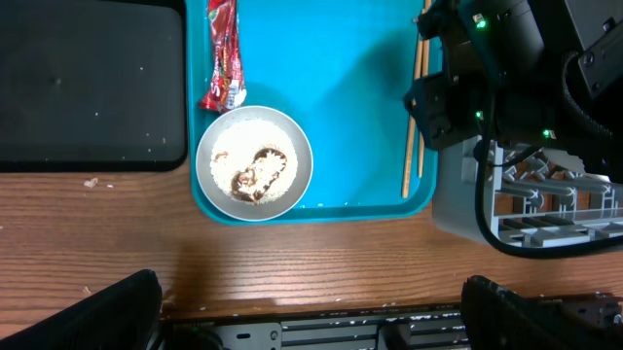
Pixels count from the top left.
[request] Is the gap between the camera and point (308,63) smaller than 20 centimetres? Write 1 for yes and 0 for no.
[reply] 0
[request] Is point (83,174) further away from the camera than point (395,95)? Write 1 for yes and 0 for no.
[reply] 0
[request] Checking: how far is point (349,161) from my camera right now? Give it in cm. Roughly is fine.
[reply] About 40 centimetres.
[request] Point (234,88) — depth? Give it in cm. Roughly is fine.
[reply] About 33 centimetres.
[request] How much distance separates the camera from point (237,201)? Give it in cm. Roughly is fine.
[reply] About 35 centimetres.
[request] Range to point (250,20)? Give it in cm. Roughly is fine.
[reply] About 36 centimetres.
